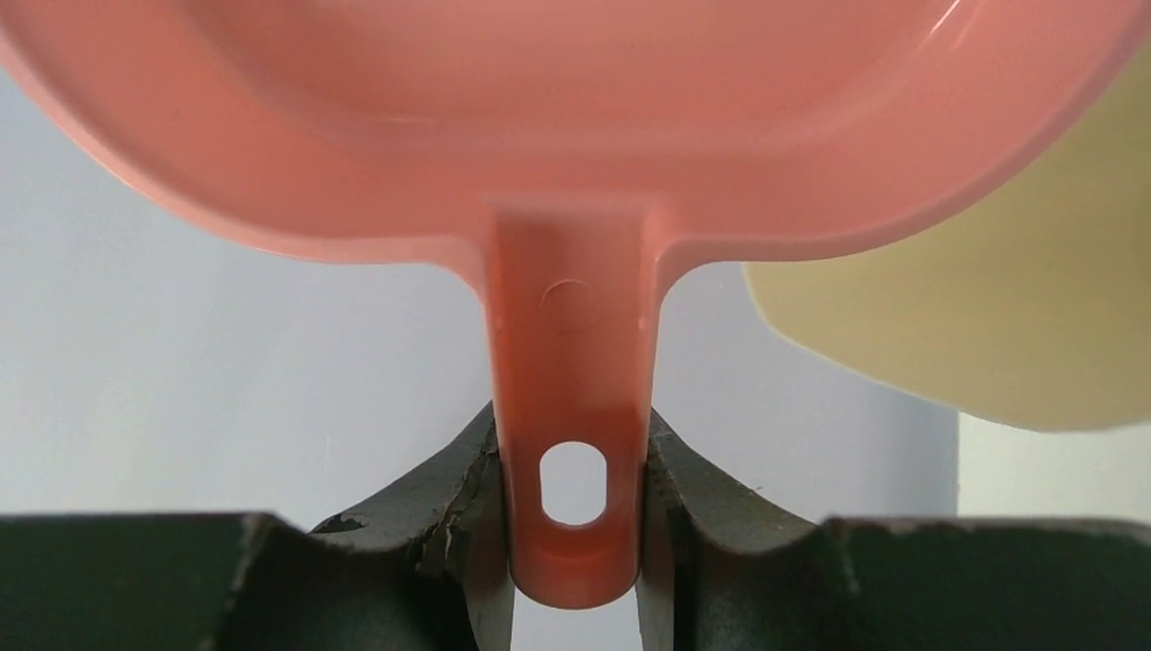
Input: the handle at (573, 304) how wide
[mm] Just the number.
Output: 26
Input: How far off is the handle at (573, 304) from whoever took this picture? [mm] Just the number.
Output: 96
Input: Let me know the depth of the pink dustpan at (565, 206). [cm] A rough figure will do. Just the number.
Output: 9
